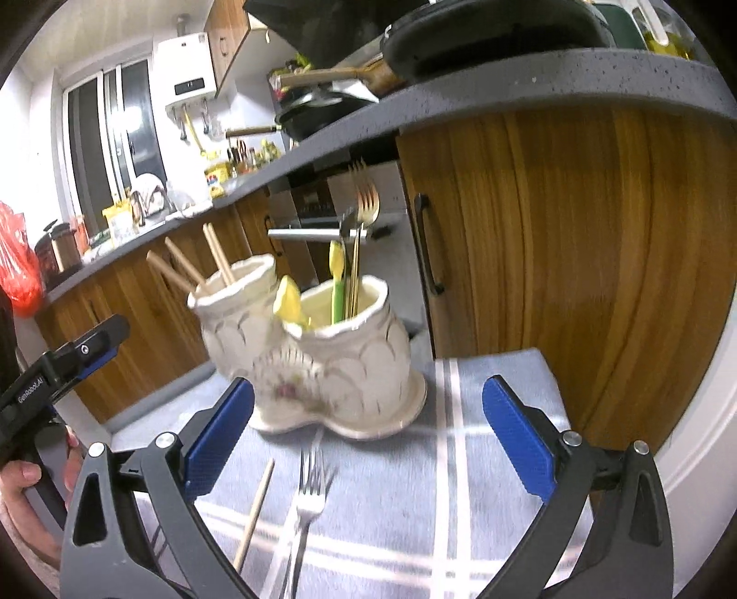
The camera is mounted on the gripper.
Compute the depth of the silver metal fork at (306,502) in camera coordinates. [cm] Reply in plain English.
In this image, the depth of the silver metal fork at (306,502) is roughly 17.9 centimeters.
Compute the depth of the spot at (388,473) in camera coordinates. [cm] Reply in plain English.
In this image, the depth of the spot at (388,473) is roughly 19.1 centimeters.
Compute the depth of the spot at (167,367) in camera coordinates. [cm] Reply in plain English.
In this image, the depth of the spot at (167,367) is roughly 110.5 centimeters.
Compute the depth of the ceramic holder at (322,359) in camera coordinates. [cm] Reply in plain English.
In this image, the depth of the ceramic holder at (322,359) is roughly 18.2 centimeters.
Compute the depth of the grey striped cloth at (396,516) in camera coordinates. [cm] Reply in plain English.
In this image, the depth of the grey striped cloth at (396,516) is roughly 15.6 centimeters.
Compute the depth of the spot at (213,133) in camera coordinates. [cm] Reply in plain English.
In this image, the depth of the spot at (213,133) is roughly 137.7 centimeters.
What is the depth value of the loose wooden chopstick at (256,513) (cm)? Reply in plain English.
Seen from the camera, the loose wooden chopstick at (256,513) lies at a depth of 16.9 centimeters.
What's the distance to the spot at (593,225) from the camera position (cm)? Reply in plain English.
The spot at (593,225) lies at roughly 19.9 centimeters from the camera.
